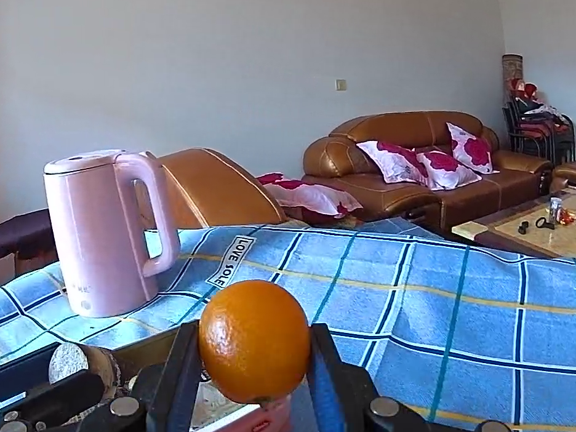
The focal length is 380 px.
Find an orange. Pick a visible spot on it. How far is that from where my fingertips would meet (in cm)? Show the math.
Where the fingertips would meet: pixel (253, 340), depth ≈ 12.9 cm
Orange: pixel (253, 333), depth ≈ 10.2 cm
Ahead = object depth - fingertip depth = 10.2 - 12.9 = -2.7 cm
Right of the fingertips ≈ 0.0 cm
Down from the fingertips ≈ -1.0 cm
Total distance = √(ahead² + right² + down²) = √((-2.7)² + 0.0² + (-1.0)²) = 2.9 cm
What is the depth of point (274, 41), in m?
2.39
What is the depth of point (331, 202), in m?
1.53
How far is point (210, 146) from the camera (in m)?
2.44
